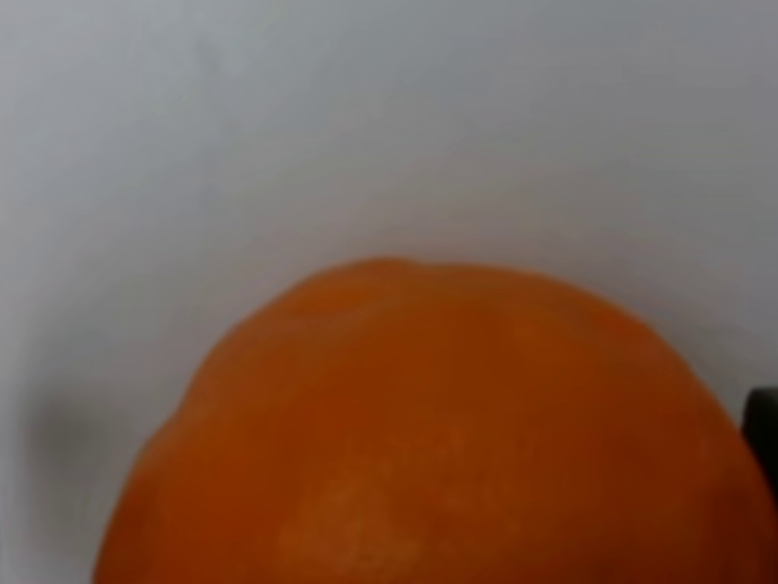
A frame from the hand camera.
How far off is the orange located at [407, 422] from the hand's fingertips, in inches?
1.4
